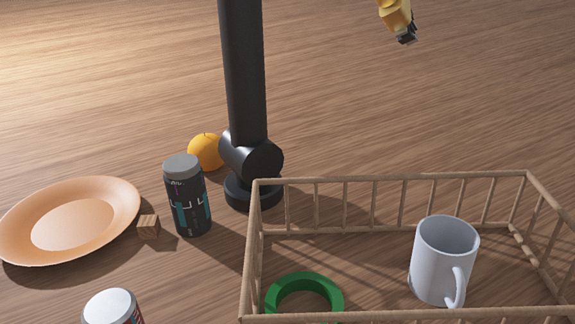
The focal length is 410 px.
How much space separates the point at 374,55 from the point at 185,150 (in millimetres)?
787

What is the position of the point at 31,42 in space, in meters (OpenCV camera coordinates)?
(-1.057, -0.495, 1.689)

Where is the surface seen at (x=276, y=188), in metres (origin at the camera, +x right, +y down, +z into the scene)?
(-0.020, 0.048, 0.730)

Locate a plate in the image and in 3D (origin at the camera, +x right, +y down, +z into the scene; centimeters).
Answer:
(67, 220), at (-39.1, 10.3, 72.6)

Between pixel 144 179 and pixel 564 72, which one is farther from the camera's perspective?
pixel 564 72

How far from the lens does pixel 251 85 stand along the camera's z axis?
0.624 meters

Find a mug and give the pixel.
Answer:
(442, 267)

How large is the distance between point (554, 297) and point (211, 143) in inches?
24.13

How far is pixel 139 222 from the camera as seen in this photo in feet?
2.215

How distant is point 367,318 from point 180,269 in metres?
0.324

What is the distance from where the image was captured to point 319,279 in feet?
1.867

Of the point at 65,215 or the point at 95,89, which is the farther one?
the point at 95,89

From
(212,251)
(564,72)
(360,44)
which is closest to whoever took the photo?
(212,251)

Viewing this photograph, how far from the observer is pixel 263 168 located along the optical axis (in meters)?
0.694

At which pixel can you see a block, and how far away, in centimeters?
(149, 227), 66.9 centimeters

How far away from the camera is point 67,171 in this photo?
34.01 inches

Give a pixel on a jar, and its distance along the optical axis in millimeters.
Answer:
[187,195], 626 millimeters

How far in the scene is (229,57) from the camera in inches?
23.74

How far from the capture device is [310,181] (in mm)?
615

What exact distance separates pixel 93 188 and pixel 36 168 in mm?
190

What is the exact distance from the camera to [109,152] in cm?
92.4
